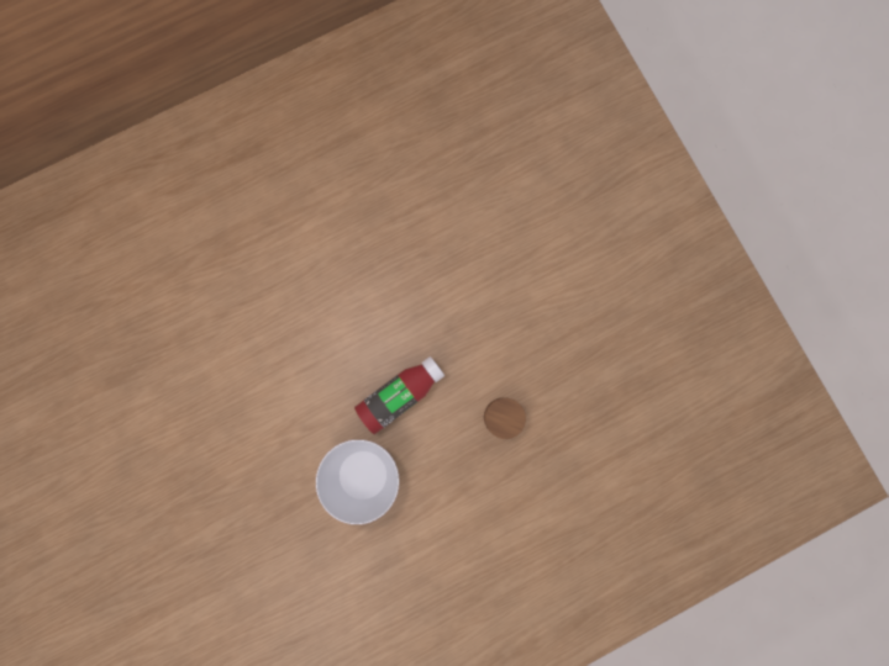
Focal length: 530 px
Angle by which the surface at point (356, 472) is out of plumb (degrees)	90°
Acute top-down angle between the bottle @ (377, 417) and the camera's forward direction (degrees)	49°
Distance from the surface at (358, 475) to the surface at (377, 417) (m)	0.09 m
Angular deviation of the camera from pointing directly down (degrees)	6°
